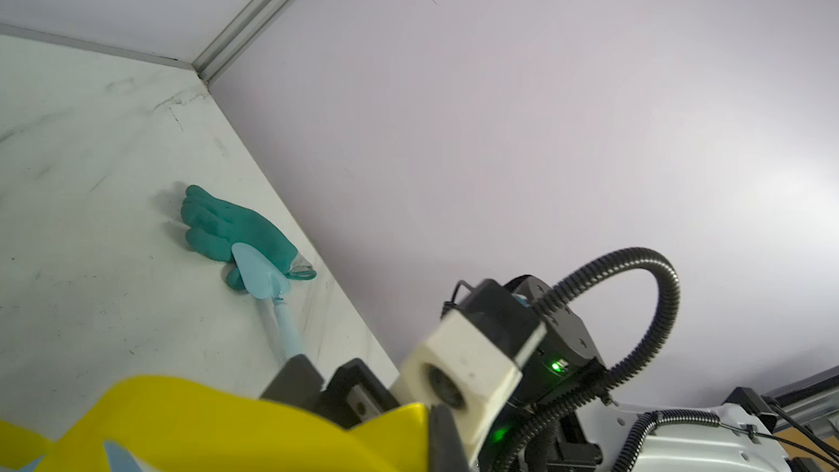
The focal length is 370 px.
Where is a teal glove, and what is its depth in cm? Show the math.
Location: (222, 224)
Endpoints: (181, 211), (315, 272)
Span in pixels = √((315 − 181)² + (272 − 211)²) = 147 px
Actual span ≈ 20.2 cm
Distance = focal length × actual span / span in pixels = 370 × 20.2 / 147 = 50.8 cm
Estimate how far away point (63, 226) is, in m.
0.328
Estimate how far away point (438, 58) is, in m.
0.608
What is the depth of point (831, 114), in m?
0.538
